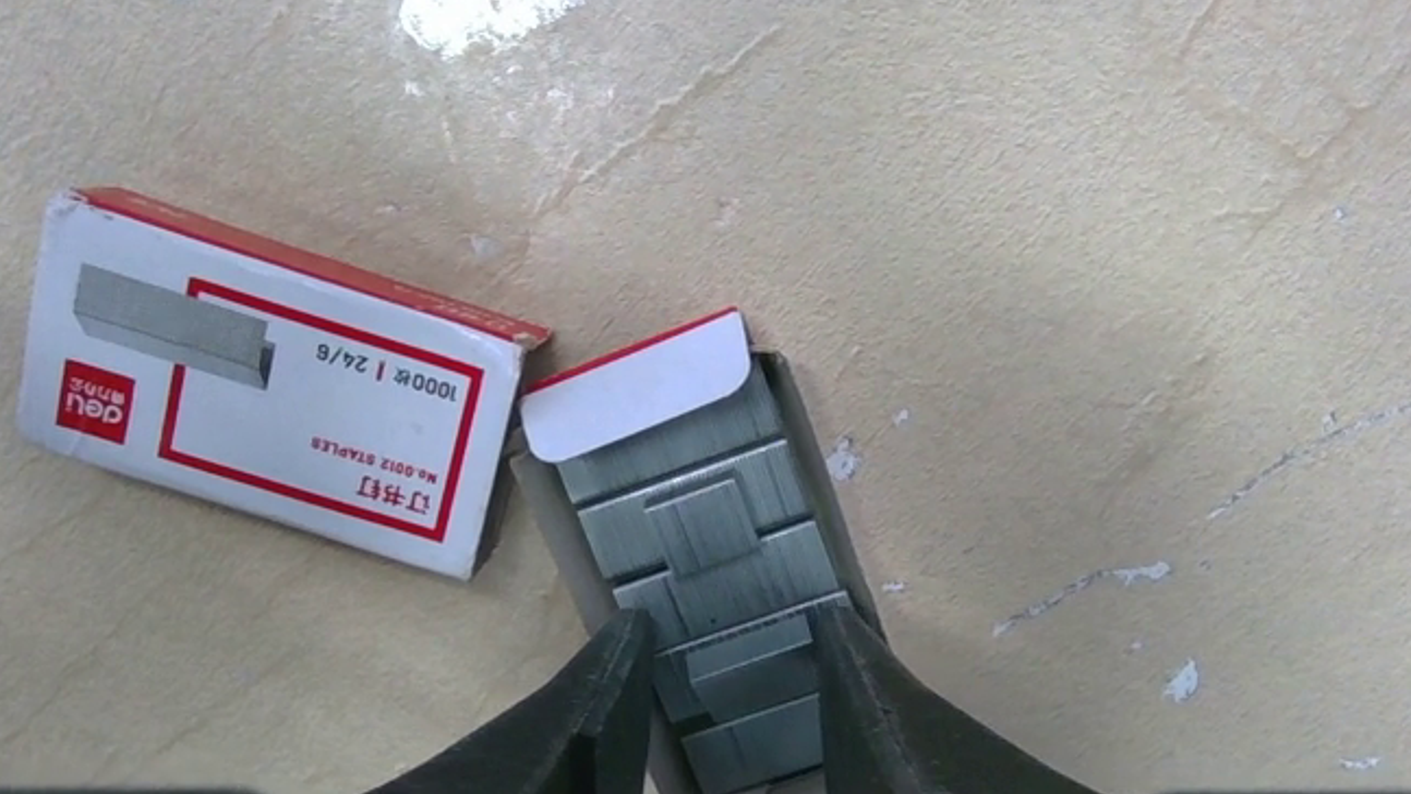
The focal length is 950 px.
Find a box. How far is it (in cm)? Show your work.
Location: (247, 374)
Edges: (34, 303), (500, 451)
Size in the image = √((500 - 34)² + (451 - 303)²) = 489 px
Actual size ≈ 6.8 cm
Depth = focal length · actual size / size in the image = 950 · 6.8 / 489 = 13.2 cm
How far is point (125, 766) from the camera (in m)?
0.17
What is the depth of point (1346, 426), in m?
0.15
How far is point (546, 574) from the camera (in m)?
0.16
